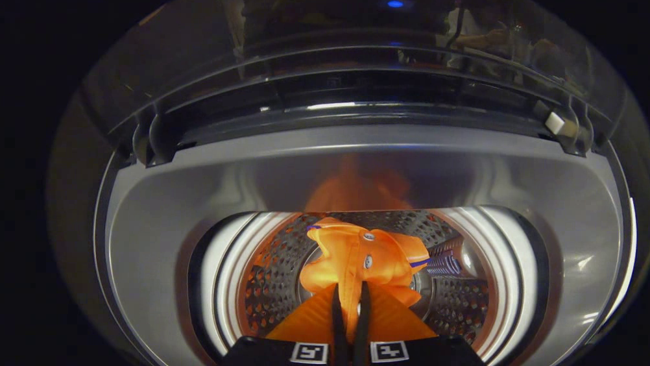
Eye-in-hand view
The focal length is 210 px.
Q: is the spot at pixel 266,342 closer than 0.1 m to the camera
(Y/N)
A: Y.
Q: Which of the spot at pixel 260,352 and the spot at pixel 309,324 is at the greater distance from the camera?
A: The spot at pixel 309,324.
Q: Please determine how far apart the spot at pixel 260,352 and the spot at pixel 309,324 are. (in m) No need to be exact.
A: About 0.04 m.
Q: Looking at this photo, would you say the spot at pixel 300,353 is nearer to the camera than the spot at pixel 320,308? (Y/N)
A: Y.
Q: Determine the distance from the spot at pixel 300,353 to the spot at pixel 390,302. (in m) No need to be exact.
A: About 0.07 m.
